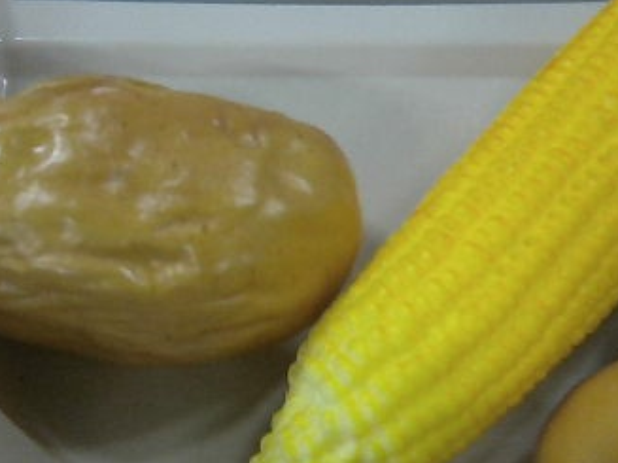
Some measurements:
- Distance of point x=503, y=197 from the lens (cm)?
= 18.5
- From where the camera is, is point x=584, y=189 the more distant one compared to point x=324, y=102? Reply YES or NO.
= NO.
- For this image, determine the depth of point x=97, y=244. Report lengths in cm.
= 18.1
